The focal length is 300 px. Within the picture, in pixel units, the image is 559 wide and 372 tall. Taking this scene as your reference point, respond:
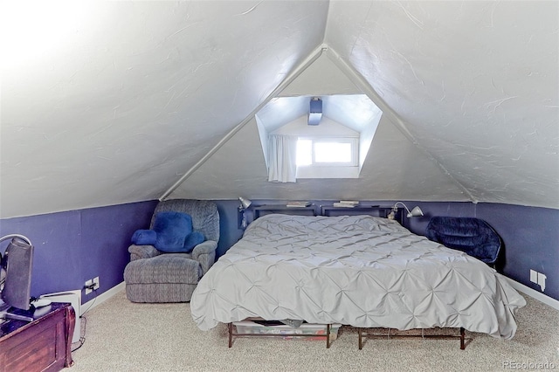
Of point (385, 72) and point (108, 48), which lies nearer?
point (108, 48)

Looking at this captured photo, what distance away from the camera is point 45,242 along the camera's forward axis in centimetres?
238

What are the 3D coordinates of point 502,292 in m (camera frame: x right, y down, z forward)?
(1.54, 0.74, 2.04)

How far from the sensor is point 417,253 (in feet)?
8.01

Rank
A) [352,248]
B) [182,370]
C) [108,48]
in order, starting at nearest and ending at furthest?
[108,48] < [182,370] < [352,248]

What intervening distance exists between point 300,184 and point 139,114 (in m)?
2.66

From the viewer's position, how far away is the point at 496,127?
76.7 inches

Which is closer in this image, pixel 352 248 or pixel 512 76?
pixel 512 76

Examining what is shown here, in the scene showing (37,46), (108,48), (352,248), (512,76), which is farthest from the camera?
(352,248)

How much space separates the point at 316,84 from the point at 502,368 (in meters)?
2.53

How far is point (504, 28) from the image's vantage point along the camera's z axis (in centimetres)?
118

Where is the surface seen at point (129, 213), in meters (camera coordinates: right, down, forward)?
(-1.79, 0.33, 3.54)

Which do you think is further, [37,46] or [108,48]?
[108,48]

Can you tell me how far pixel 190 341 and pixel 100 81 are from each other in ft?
6.25

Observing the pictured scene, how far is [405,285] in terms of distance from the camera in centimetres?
204

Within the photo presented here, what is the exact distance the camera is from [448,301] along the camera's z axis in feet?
6.56

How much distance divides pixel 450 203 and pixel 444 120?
7.94 feet

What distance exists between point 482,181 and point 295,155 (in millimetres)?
2142

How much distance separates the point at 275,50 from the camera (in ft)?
6.50

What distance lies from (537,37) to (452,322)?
1.71m

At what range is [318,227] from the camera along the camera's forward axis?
3.67 m

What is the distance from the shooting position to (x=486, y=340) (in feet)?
7.27

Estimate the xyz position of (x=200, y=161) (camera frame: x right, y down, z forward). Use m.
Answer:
(-0.97, -0.30, 3.65)
